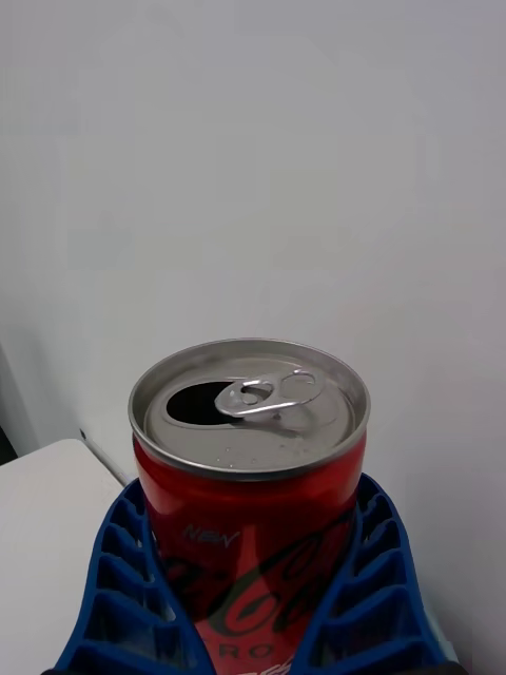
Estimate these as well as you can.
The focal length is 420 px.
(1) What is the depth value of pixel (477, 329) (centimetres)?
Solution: I'd estimate 17.3 cm.
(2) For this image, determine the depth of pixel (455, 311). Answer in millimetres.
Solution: About 178 mm.
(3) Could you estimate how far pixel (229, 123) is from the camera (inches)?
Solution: Around 9.7 in.
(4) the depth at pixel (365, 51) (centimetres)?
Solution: Roughly 17.3 cm from the viewpoint.
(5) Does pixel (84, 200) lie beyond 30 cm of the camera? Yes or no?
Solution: yes
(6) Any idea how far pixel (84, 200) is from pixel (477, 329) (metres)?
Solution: ~0.410 m
